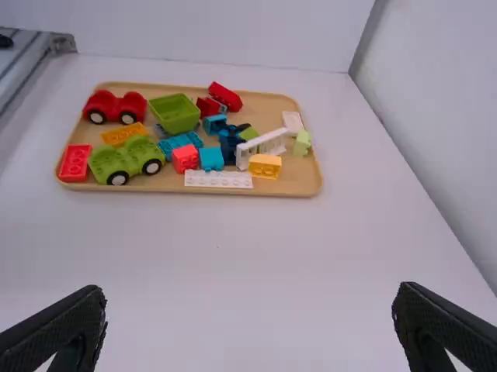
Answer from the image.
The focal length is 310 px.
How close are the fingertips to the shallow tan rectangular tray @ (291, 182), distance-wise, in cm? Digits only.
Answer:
37.7
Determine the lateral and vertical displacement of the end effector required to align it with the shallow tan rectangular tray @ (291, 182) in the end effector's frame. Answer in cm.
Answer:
6.1 right and 12.0 down
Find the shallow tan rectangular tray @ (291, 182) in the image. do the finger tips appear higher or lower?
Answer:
lower
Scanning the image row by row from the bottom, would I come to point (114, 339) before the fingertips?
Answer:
yes
